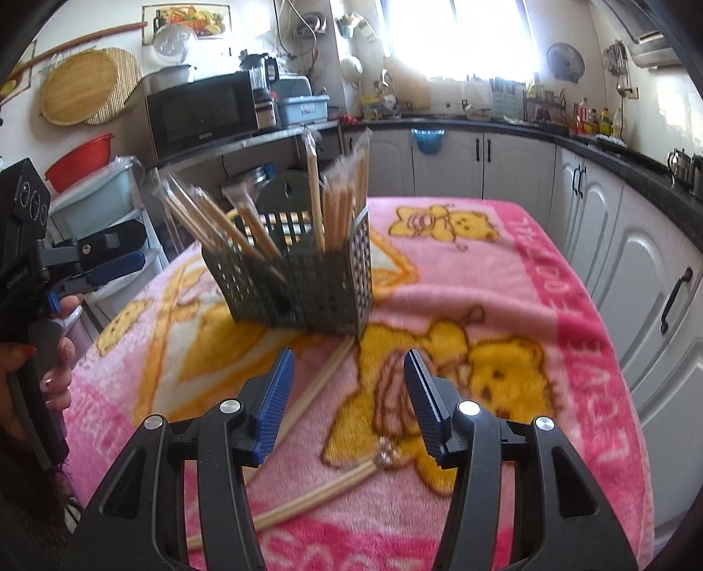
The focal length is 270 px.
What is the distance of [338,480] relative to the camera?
0.162 metres

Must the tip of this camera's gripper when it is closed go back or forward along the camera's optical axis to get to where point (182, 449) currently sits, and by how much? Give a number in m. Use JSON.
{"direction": "back", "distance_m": 0.069}

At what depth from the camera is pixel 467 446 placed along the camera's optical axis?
60 mm

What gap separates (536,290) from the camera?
0.976ft

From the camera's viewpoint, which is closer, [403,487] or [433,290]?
[403,487]

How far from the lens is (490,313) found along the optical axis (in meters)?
0.270

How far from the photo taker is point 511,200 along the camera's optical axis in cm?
123.1

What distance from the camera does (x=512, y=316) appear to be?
257 mm

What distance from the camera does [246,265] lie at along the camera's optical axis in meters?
0.259

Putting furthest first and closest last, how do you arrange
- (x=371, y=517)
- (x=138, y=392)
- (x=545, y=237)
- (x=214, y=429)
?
(x=545, y=237) > (x=138, y=392) > (x=371, y=517) > (x=214, y=429)

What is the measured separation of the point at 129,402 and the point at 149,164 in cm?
84.5

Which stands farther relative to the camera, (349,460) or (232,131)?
(232,131)

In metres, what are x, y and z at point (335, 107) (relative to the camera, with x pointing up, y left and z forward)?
(1.178, 0.089, 1.464)

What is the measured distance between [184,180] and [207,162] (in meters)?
0.163

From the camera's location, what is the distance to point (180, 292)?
0.416m

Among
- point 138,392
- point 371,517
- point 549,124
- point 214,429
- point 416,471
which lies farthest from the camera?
point 549,124

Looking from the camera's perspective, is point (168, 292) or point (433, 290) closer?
point (433, 290)

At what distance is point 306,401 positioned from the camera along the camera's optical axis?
22.3 cm

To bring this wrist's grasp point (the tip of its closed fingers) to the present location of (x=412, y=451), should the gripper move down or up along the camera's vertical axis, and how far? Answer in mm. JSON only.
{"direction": "down", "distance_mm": 88}

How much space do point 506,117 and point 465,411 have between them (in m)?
1.989

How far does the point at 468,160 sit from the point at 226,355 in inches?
56.81

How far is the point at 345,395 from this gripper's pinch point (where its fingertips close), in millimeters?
114

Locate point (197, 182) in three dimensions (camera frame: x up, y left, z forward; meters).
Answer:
(0.530, 0.755, 1.111)

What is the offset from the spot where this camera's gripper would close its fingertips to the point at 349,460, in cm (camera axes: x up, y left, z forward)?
(-9.5, 0.0, 4.8)

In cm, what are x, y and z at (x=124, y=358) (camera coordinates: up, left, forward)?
(-10.5, 33.9, 29.0)

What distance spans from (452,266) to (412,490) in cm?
29.7
